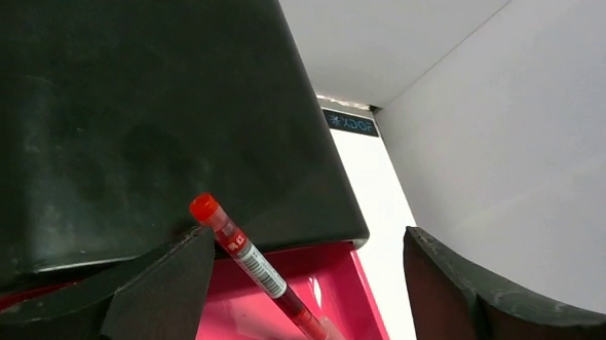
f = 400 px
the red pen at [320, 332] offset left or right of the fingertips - right 0.5cm
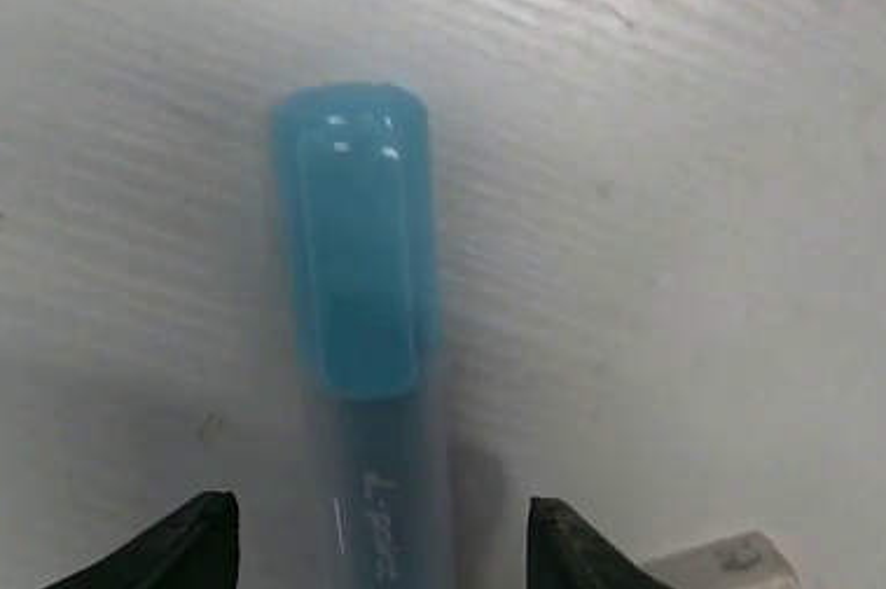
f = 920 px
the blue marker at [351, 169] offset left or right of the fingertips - left 0.3cm
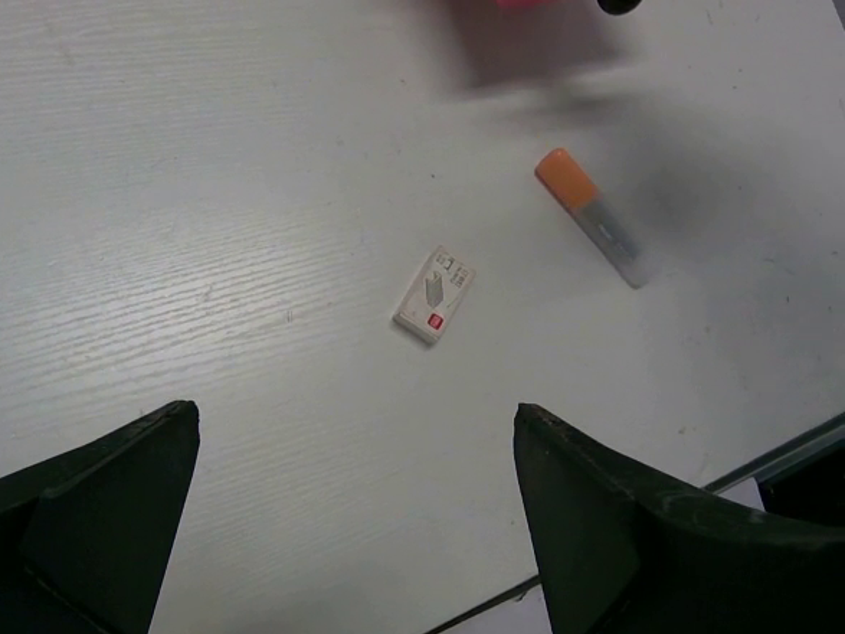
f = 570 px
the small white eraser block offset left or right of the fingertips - right 3.8cm
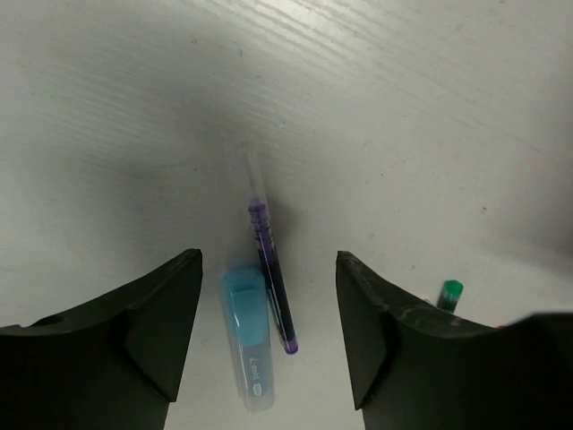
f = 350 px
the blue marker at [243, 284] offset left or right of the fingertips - left 1.4cm
